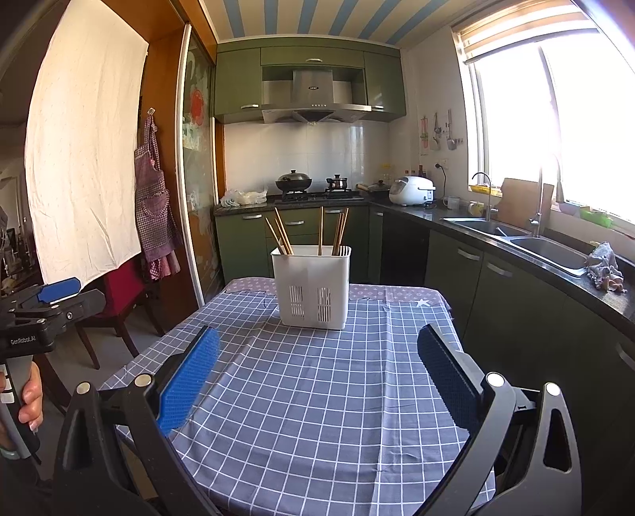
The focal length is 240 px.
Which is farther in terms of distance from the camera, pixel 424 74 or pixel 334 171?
pixel 334 171

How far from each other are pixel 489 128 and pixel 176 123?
1.986m

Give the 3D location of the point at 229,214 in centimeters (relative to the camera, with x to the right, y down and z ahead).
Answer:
(-67.7, -37.1, 182.7)

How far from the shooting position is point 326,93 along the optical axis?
1.816 metres

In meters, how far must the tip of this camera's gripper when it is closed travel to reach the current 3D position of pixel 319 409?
0.235

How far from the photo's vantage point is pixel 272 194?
2.332 meters

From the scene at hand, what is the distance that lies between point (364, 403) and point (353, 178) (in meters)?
2.372

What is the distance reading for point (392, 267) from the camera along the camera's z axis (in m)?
1.662

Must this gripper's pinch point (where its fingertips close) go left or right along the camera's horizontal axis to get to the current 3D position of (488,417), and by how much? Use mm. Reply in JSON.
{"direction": "right", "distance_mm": 49}

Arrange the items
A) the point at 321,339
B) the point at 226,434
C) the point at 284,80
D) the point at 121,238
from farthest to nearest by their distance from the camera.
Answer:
the point at 284,80
the point at 121,238
the point at 321,339
the point at 226,434

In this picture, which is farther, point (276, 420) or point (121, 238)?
point (121, 238)

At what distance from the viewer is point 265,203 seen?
6.676 feet

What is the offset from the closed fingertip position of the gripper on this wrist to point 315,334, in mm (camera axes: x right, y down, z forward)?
(-1, 106, 336)

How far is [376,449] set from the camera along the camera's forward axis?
0.733ft

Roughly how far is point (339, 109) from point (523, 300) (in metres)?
1.895

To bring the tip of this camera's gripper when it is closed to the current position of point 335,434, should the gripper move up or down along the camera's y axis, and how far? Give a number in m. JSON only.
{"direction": "down", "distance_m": 0.181}

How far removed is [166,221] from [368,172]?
1.973m

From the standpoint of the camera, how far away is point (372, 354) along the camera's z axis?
0.395 meters

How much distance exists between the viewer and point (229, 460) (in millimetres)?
209

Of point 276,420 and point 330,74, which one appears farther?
point 330,74

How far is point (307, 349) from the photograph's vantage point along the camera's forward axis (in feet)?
1.385

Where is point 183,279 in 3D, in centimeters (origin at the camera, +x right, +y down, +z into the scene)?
(-83.5, 11.1, 138.6)

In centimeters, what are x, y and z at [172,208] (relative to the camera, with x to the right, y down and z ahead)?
(-82.5, -30.9, 122.2)

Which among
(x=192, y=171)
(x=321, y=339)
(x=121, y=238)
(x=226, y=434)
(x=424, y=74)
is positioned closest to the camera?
(x=226, y=434)

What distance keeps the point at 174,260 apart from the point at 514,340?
174.8cm

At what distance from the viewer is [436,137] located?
65.18 inches

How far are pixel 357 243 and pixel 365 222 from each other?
7.42 inches
